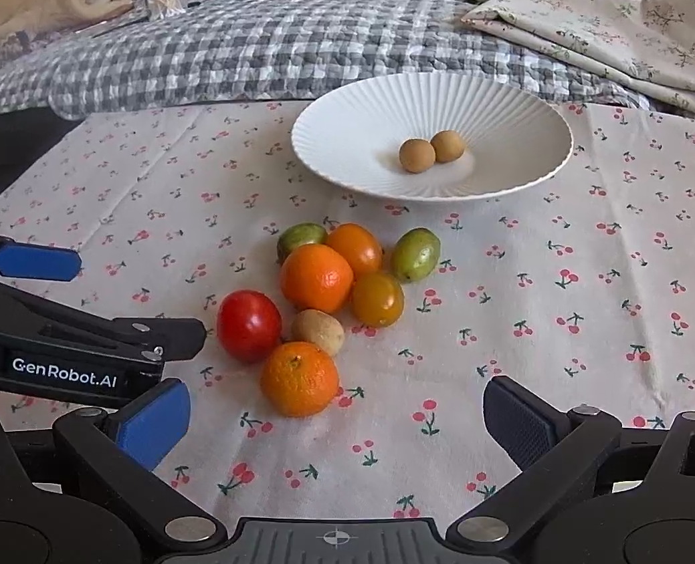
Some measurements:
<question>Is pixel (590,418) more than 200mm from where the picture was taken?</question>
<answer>No</answer>
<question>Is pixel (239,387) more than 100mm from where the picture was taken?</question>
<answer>Yes</answer>
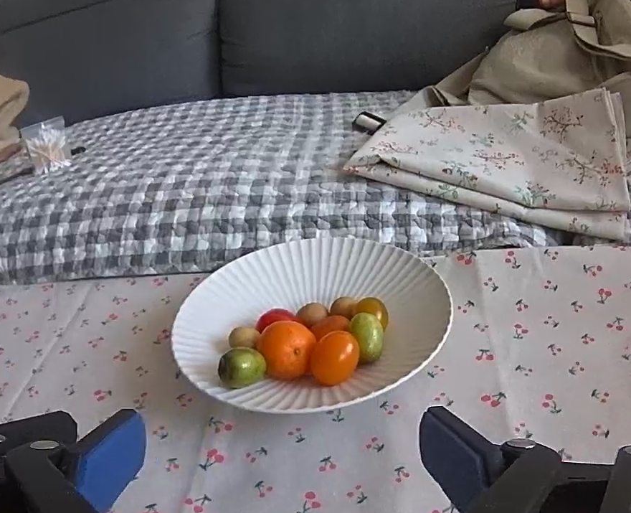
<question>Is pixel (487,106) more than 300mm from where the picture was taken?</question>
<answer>Yes</answer>
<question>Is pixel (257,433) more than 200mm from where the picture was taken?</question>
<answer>Yes</answer>
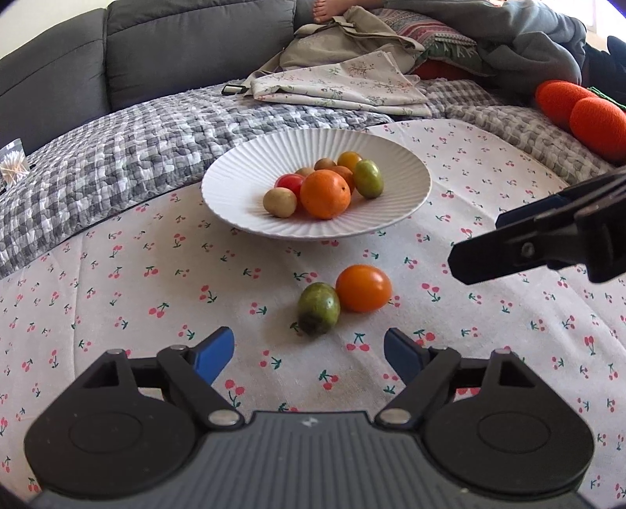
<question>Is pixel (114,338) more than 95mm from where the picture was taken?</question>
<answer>Yes</answer>
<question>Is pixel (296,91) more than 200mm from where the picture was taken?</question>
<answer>Yes</answer>
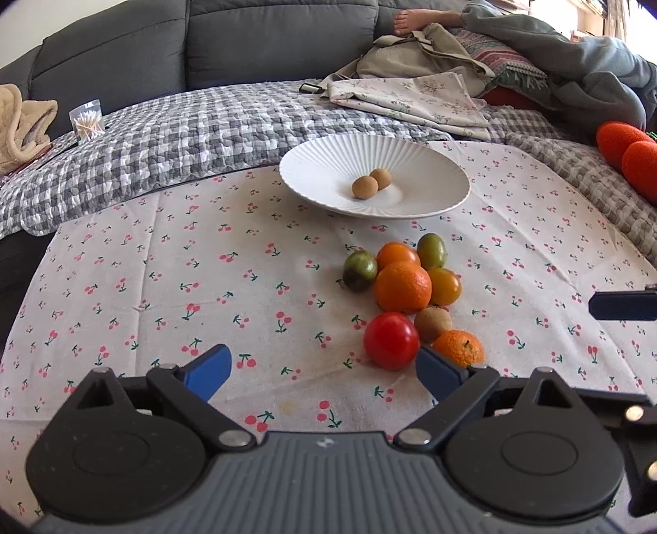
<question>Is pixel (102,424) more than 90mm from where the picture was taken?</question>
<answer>No</answer>
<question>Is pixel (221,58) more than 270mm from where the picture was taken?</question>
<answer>Yes</answer>
